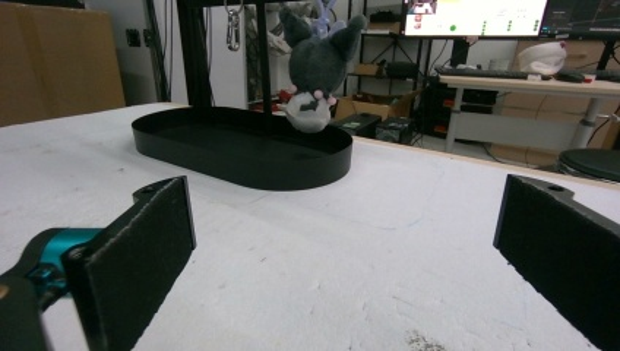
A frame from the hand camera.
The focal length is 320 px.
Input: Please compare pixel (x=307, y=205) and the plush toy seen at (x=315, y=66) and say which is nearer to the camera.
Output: pixel (x=307, y=205)
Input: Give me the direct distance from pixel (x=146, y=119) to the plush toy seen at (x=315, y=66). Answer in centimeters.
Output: about 25.8 cm
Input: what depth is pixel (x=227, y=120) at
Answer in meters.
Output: about 0.489 m
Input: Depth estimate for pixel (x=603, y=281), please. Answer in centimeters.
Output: about 6.1 cm
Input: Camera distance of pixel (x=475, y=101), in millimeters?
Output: about 2052 mm
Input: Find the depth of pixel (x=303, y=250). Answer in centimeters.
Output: about 21.6 cm
